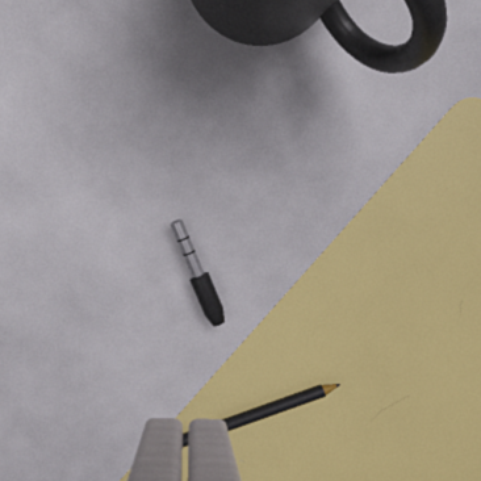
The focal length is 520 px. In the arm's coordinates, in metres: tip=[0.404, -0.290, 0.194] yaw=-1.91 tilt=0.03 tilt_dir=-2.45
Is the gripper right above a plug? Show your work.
Plug: at (199, 276)
Where the gripper would land: (179, 268)
Error right in the image ≈ 0.010 m
Error up in the image ≈ -0.003 m
Image right, in the arm's axes = (cos(yaw), sin(yaw)) = (cos(-1.91), sin(-1.91)) = (-0.333, -0.943)
Image up, in the arm's axes = (-sin(yaw), cos(yaw)) = (0.943, -0.333)
Move = error right · image right + error up · image up = 0.010 · (-0.333, -0.943) + (-0.003) · (0.943, -0.333) = (-0.006, -0.008) m
New position = tip + move = (0.404, -0.290) + (-0.006, -0.008) = (0.398, -0.298) m
Distance to move = √((-0.006)² + (-0.008)²) = 0.010 m
Lined up (within 0.02 m)? 0.010 < 0.02, so yes
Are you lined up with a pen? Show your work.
Pen: at (274, 408)
Where the gripper would land: (179, 268)
Error right in the image ≈ 0.050 m
Error up in the image ≈ -0.073 m
Image right, in the arm's axes = (cos(yaw), sin(yaw)) = (cos(-1.91), sin(-1.91)) = (-0.333, -0.943)
Image up, in the arm's axes = (-sin(yaw), cos(yaw)) = (0.943, -0.333)
Move = error right · image right + error up · image up = 0.050 · (-0.333, -0.943) + (-0.073) · (0.943, -0.333) = (-0.085, -0.023) m
New position = tip + move = (0.404, -0.290) + (-0.085, -0.023) = (0.319, -0.313) m
Distance to move = √((-0.085)² + (-0.023)²) = 0.088 m
Lined up (within 0.02 m)? 0.088 ≥ 0.02, so no
